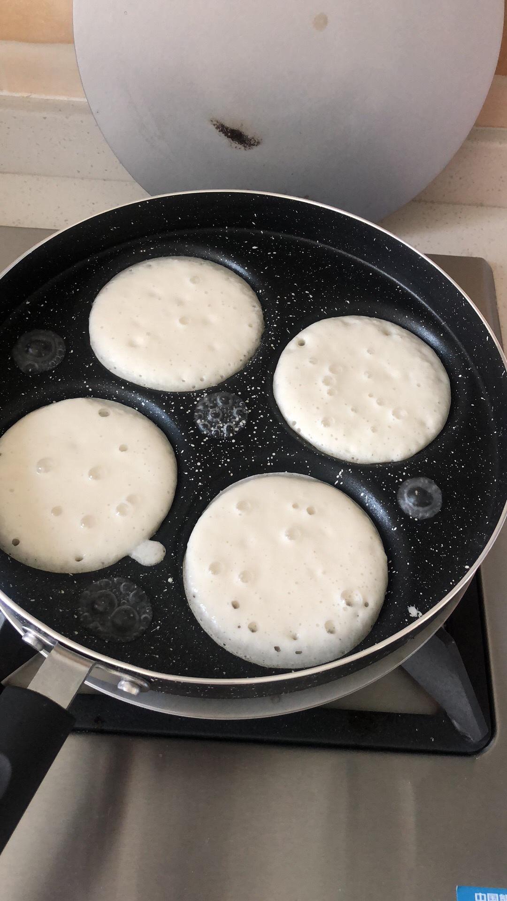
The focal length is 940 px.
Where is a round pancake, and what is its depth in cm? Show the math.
Pixel: (284, 571)
Edges: (190, 539), (381, 604)
Size in the image = √((381 - 190)² + (604 - 539)²) = 202 px
True size ≈ 9.4 cm
Distance = focal length × true size / size in the image = 940 × 9.4 / 202 = 43.7 cm
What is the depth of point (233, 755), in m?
0.48
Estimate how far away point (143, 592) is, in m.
0.43
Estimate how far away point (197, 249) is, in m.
0.54
